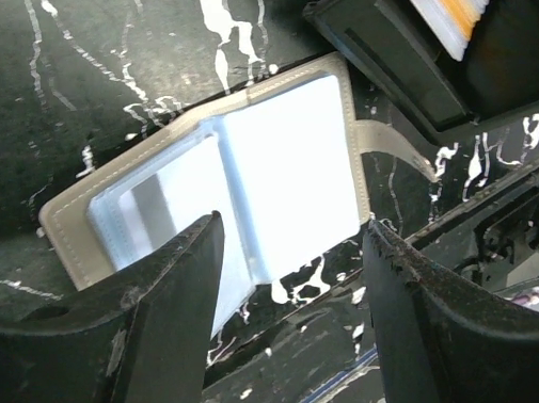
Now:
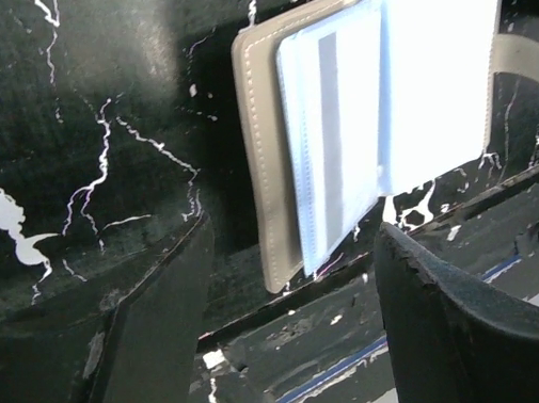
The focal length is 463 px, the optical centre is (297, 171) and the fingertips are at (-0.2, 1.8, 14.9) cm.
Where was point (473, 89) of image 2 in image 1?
[340, 172]
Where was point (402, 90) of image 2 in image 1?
[257, 193]
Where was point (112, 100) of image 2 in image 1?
out of view
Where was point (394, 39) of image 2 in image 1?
[238, 154]
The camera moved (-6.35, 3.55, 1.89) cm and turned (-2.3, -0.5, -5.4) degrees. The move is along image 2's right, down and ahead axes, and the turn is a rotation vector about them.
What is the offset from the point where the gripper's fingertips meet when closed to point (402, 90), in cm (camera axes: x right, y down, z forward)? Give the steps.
Match in image 1: (257, 193)
Lens distortion: small
Without the rotation = (257, 193) rotated by (2.3, 0.5, 5.4) degrees = (260, 171)
Parallax in x = 260 - 402 = -142 px
Pixels from centre = 260 - 297 = -37 px
Depth = (focal length * move right - pixels from centre * move ahead) / parallax = (463 * (-6.35) - (-37) * 1.89) / (-142) = (-2940.05 - (-69.93)) / (-142) = -2870.12 / (-142) = 20.2 cm
Right of the camera = (x - centre x) * depth / focal length = (402 - 297) * 20.2 / 463 = 4.6 cm
Down from the camera = (y - centre y) * depth / focal length = (90 - 171) * 20.2 / 463 = -3.5 cm
From the fingertips = (right, down, depth) - fingertips = (4.6, -3.5, 20.2) - (-0.2, 1.8, 14.9) = (4.8, -5.3, 5.3) cm
Between the fingers? no
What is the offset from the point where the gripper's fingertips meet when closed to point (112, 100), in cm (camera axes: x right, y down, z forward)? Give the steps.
Match in image 1: out of view, so can't triangulate
Depth by eye ≈ 14.7 cm
Right of the camera = (x - centre x) * depth / focal length = (112 - 297) * 14.7 / 463 = -5.9 cm
Down from the camera = (y - centre y) * depth / focal length = (100 - 171) * 14.7 / 463 = -2.3 cm
From the fingertips = (right, down, depth) - fingertips = (-5.9, -2.3, 14.7) - (-0.2, 1.8, 14.9) = (-5.7, -4.1, -0.2) cm
Between the fingers? no
